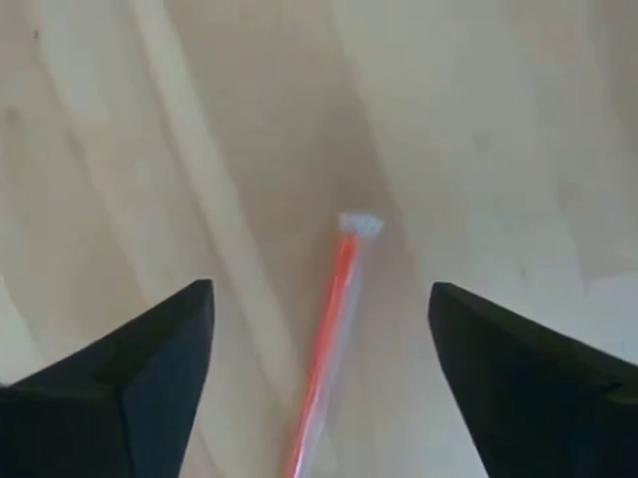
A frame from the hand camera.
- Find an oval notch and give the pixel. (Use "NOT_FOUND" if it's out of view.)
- NOT_FOUND
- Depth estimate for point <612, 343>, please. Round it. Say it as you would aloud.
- Fourteen centimetres
